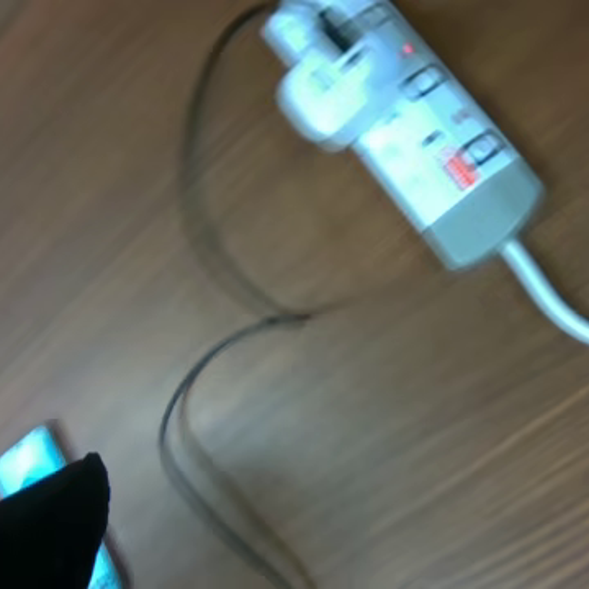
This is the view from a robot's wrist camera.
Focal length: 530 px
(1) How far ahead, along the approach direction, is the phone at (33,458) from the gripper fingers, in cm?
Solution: 25.4 cm.
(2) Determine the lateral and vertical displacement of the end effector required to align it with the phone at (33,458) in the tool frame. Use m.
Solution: 0.267 m left, then 0.225 m down.
